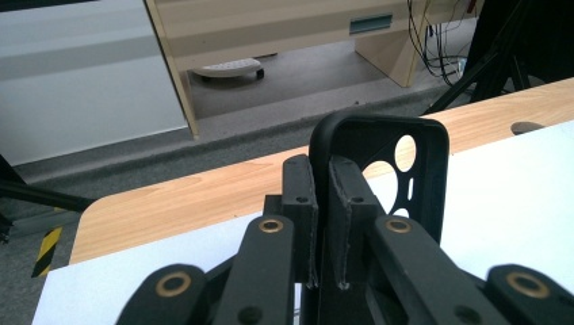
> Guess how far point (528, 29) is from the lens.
116.0 centimetres.
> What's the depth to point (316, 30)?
129.6 centimetres.
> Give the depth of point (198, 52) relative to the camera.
119.4 centimetres.
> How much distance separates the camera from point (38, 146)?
119.5 centimetres.
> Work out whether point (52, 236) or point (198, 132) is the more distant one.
Point (198, 132).
